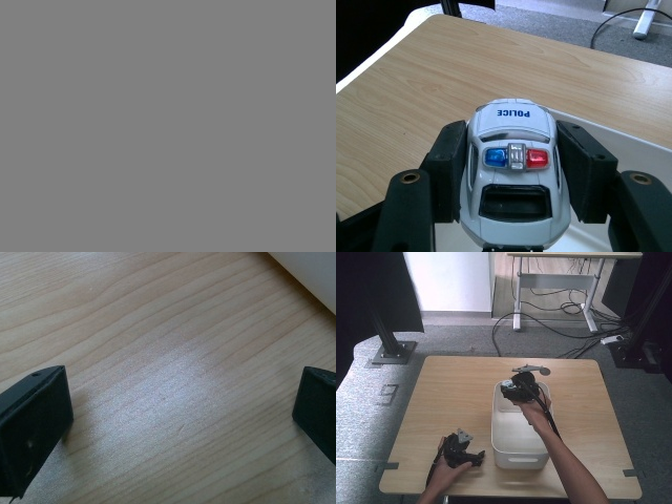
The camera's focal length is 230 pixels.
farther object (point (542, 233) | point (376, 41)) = point (376, 41)
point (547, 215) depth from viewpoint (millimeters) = 74
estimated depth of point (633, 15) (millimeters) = 1520
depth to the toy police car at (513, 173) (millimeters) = 77
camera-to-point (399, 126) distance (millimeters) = 339
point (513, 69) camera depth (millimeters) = 395
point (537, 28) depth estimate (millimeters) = 1542
